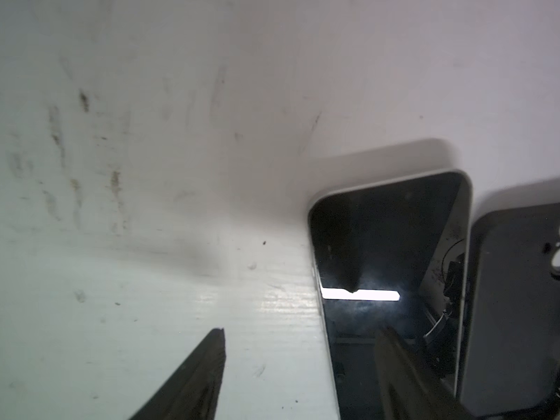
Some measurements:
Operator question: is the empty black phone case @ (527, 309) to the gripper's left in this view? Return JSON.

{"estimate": false}

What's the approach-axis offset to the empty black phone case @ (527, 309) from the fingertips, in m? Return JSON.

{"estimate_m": 0.030}

